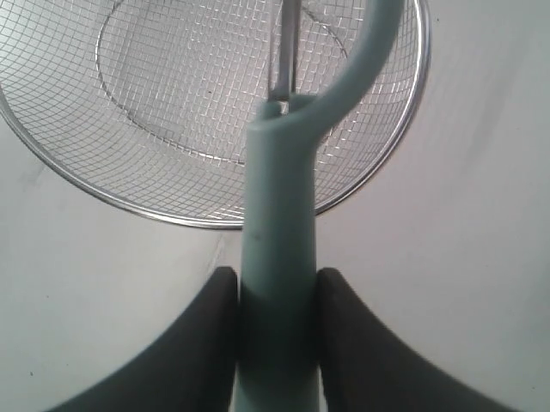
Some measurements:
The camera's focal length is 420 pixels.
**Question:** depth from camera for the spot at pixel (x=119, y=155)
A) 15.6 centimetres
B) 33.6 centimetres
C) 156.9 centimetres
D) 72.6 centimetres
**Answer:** B

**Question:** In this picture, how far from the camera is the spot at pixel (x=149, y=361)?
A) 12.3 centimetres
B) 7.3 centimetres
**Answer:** B

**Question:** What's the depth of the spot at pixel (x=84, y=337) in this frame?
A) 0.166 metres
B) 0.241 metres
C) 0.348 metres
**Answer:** C

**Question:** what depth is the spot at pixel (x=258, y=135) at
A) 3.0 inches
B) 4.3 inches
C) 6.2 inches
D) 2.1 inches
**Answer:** B

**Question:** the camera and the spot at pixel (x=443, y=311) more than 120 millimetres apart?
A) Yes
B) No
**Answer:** A

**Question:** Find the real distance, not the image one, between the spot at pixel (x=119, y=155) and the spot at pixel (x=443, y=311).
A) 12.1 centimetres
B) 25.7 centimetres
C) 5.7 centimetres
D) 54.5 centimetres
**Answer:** B

